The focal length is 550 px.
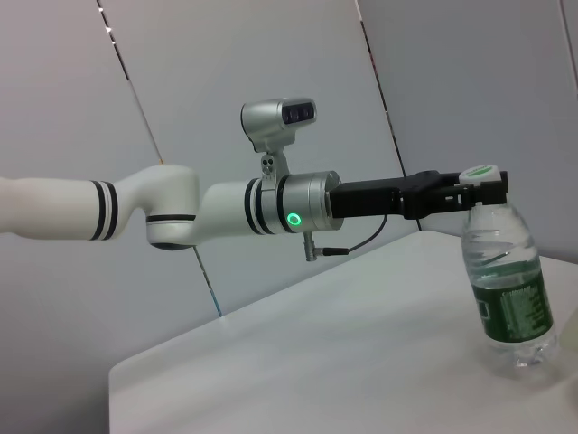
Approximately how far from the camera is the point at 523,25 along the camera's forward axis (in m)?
0.64

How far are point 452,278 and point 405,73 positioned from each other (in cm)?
33.1

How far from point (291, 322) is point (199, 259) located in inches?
7.64

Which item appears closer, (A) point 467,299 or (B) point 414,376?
(B) point 414,376

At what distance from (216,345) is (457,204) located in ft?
1.53

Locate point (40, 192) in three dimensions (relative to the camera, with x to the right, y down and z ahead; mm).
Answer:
(-237, -25, 514)

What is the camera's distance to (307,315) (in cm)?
80.7

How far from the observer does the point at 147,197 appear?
567mm

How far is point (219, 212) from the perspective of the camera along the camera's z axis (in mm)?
561

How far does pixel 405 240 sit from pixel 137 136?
0.49 metres

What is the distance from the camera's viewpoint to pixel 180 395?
69.3cm

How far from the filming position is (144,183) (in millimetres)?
563

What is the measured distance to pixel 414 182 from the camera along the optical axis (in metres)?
0.49

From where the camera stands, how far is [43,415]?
838mm

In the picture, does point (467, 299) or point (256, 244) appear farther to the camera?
point (256, 244)

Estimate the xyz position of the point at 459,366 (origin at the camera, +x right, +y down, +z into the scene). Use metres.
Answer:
(0.168, 0.151, 0.563)

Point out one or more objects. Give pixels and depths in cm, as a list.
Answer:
- bottle (510, 299): 46.4 cm

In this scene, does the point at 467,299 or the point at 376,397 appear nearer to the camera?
the point at 376,397
